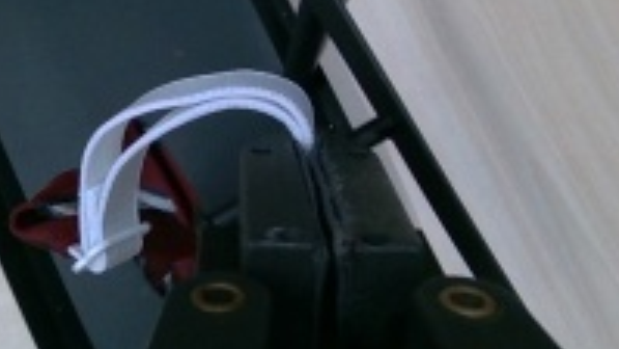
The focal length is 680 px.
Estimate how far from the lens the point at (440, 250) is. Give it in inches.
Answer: 12.4in
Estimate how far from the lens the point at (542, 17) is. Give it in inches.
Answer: 12.7in
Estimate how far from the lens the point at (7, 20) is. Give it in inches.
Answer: 11.7in
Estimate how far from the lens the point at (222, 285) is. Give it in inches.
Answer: 2.9in
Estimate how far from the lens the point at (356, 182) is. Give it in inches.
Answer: 3.6in
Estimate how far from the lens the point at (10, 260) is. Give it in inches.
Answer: 11.6in
